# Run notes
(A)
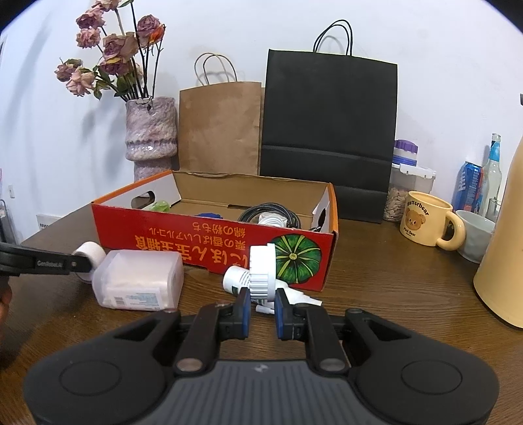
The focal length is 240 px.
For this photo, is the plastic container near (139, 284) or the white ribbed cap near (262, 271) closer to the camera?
the white ribbed cap
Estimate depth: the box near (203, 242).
about 0.261 m
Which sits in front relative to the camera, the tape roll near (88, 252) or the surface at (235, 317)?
the surface at (235, 317)
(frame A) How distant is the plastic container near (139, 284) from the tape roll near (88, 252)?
about 0.093 m
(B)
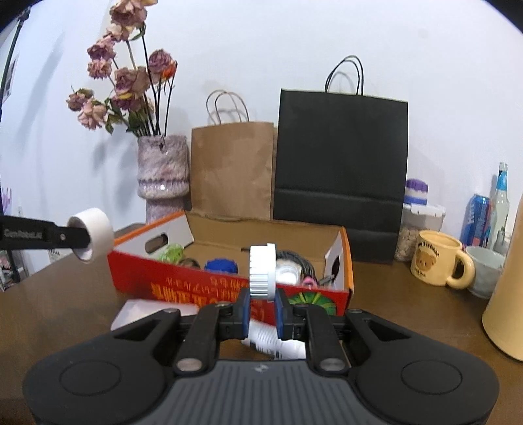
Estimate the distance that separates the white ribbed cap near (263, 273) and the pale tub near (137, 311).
about 0.169 m
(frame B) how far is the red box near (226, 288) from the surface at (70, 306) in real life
about 0.248 m
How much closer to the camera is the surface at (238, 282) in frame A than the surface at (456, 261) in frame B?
0.107 m
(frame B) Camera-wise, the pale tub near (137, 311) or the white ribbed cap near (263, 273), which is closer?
the white ribbed cap
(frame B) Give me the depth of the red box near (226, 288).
about 0.256 m
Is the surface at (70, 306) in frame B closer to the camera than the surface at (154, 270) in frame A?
no
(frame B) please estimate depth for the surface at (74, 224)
about 0.162 m
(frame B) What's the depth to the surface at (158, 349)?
about 0.063 m
